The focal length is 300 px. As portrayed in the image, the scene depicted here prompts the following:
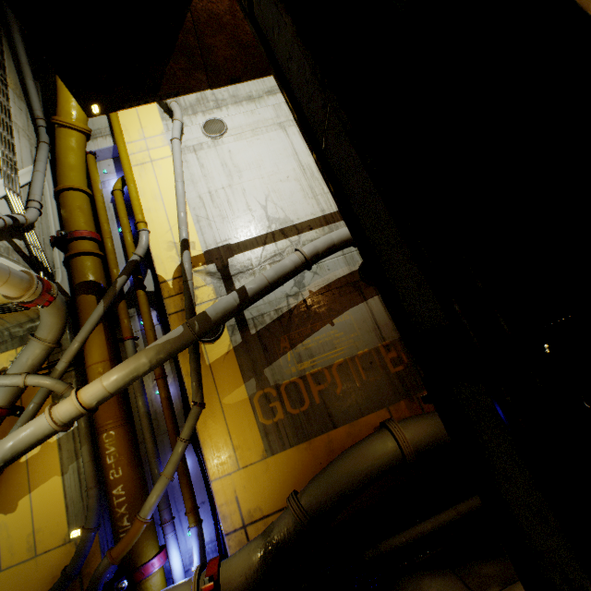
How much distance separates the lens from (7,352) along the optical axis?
23.8 feet

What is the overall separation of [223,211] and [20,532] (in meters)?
8.56

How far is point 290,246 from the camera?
8.39 metres

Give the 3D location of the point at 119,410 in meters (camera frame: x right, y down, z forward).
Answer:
(-4.03, 2.63, 6.77)

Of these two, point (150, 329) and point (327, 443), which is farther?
point (150, 329)

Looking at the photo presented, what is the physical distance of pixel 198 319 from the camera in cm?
641

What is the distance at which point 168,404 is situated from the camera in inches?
277

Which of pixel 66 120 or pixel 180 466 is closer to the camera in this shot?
pixel 180 466

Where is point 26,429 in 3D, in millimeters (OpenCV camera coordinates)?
(-5138, 2565, 5641)

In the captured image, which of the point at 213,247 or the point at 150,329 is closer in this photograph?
the point at 150,329

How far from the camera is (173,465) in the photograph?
6227 mm

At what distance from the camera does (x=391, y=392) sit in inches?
285

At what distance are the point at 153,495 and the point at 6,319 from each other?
556cm

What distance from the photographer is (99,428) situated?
259 inches

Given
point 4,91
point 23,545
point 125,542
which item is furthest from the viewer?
point 4,91

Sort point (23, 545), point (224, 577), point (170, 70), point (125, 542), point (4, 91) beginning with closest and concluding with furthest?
point (170, 70) → point (224, 577) → point (125, 542) → point (23, 545) → point (4, 91)

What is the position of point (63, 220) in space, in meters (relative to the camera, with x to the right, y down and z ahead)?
(-6.47, -2.10, 8.23)

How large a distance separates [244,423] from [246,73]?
7020 mm

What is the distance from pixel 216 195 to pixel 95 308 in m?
4.48

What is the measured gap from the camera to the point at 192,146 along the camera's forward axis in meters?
9.38

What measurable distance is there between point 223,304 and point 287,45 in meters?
5.16

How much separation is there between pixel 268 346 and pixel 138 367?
2914 mm

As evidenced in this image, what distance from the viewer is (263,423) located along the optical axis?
273 inches
